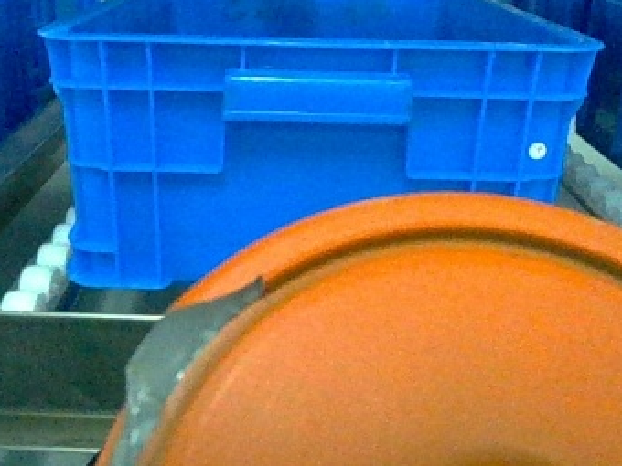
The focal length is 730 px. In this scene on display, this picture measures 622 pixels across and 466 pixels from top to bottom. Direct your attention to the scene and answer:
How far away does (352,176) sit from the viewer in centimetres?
44.2

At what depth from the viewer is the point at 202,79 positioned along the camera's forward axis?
409 mm

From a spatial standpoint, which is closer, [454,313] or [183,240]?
[454,313]

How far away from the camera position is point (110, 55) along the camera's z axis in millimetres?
401

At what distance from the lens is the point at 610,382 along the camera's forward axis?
0.110m

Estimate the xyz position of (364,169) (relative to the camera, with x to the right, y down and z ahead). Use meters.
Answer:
(0.032, -0.038, 0.441)

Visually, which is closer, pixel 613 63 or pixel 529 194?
pixel 529 194

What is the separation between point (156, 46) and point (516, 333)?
0.330 m

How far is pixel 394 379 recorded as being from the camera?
0.110m

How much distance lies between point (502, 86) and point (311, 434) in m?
0.355

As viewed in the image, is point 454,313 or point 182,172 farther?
point 182,172

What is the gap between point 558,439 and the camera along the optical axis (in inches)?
4.11

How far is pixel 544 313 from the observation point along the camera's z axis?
116mm

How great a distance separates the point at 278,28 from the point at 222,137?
41.1 cm

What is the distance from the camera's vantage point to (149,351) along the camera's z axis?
12.4 centimetres

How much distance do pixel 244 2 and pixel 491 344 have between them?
0.728 metres

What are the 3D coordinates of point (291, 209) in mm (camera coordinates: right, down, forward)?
(-12, -15, 451)

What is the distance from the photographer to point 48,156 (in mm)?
701

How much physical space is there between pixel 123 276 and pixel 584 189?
1.356ft

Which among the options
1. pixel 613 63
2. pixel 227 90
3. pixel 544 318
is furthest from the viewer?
pixel 613 63

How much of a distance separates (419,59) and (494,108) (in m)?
0.056

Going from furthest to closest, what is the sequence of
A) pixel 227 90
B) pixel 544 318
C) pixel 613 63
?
1. pixel 613 63
2. pixel 227 90
3. pixel 544 318

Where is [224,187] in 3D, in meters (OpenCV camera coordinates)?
(-0.053, -0.028, 0.442)
